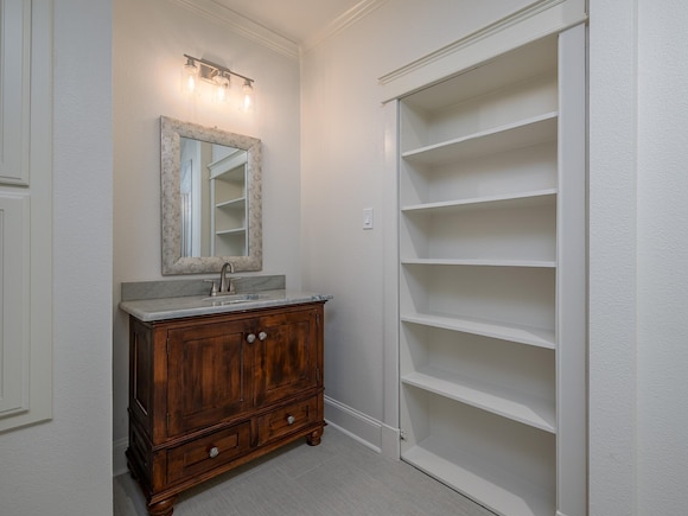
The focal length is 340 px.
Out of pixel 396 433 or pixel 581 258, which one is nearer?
pixel 581 258

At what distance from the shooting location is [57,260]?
3.75ft

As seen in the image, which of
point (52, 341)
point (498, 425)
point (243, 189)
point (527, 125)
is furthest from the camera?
point (243, 189)

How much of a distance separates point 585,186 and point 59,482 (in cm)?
212

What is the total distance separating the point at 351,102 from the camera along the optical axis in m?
2.22

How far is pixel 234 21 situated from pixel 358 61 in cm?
87

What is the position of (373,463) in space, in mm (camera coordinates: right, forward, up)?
(161, 1908, -1140)

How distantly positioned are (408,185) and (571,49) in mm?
916

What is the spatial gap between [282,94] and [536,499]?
284 cm

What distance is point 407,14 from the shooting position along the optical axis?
75.8 inches

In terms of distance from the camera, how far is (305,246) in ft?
8.62

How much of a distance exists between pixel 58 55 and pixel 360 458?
7.37 ft

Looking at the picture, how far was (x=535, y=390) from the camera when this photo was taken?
1667 millimetres

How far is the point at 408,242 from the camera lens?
6.46 feet

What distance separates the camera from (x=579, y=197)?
1.28m

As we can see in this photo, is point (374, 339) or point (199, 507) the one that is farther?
point (374, 339)

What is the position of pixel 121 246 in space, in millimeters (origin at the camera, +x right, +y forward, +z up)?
(-1207, 1854, 66)

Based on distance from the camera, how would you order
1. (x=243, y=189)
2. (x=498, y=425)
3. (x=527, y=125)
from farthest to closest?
(x=243, y=189)
(x=498, y=425)
(x=527, y=125)

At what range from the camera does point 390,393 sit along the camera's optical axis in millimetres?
1977

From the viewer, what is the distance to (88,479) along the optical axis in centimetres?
121

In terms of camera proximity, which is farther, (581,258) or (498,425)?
(498,425)

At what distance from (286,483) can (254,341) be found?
2.39 ft

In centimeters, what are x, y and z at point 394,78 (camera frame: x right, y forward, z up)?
(28, 190, 100)
